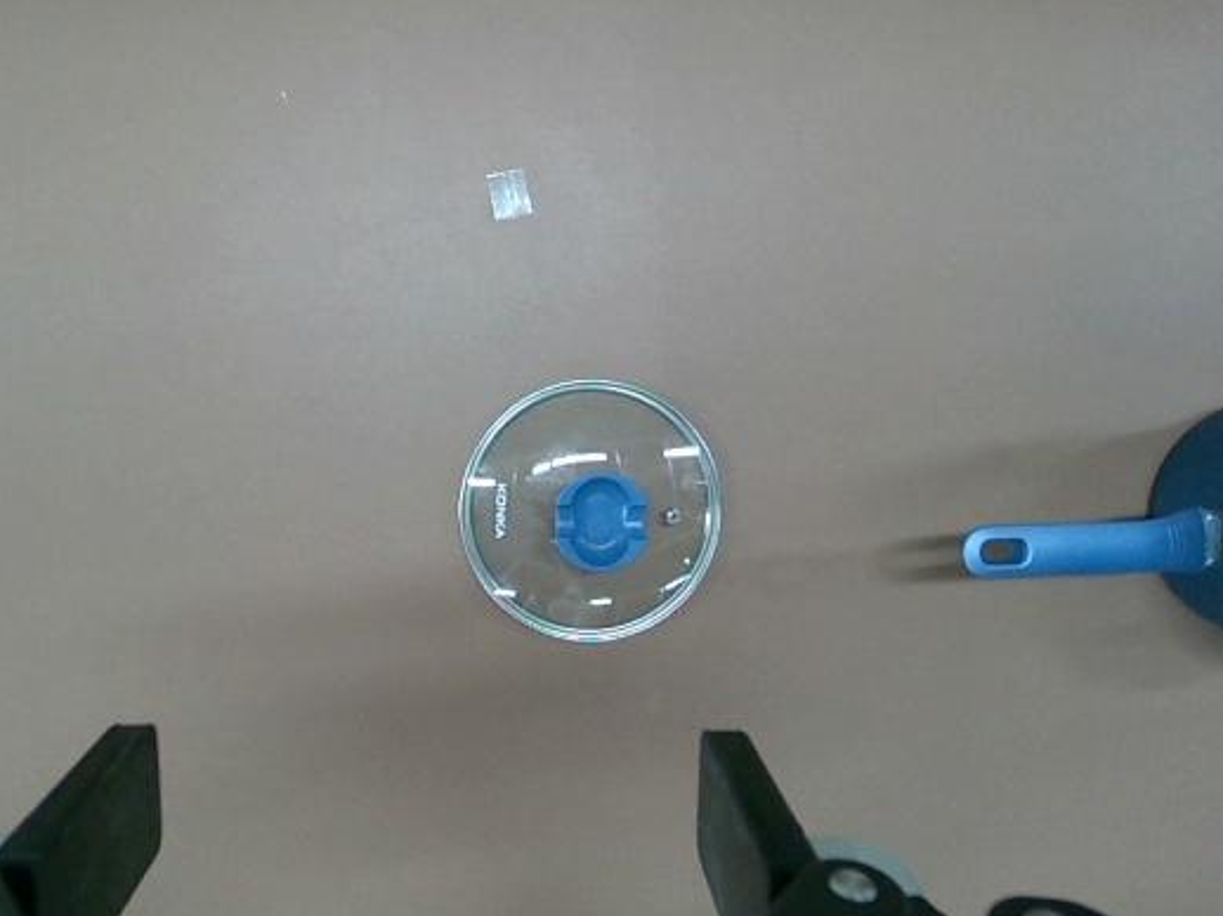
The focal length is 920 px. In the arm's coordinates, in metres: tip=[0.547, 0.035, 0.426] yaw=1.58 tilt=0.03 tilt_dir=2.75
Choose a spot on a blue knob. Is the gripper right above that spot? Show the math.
Blue knob: pixel (603, 508)
Spot straight below the gripper: (469, 456)
Error right in the picture ≈ 0.082 m
Error up in the picture ≈ -0.029 m
Picture right, in the arm's axes = (cos(yaw), sin(yaw)) = (cos(1.58), sin(1.58)) = (-0.009, 1.000)
Picture up, in the arm's axes = (-sin(yaw), cos(yaw)) = (-1.000, -0.009)
Move = error right × picture right + error up × picture up = 0.082 × (-0.009, 1.000) + (-0.029) × (-1.000, -0.009) = (0.028, 0.082) m
Goal = tip + move = (0.547, 0.035) + (0.028, 0.082) = (0.575, 0.117) m
Distance to move = √(0.028² + 0.082²) = 0.087 m
Lined up (within 0.02 m)? 0.087 ≥ 0.02, so no
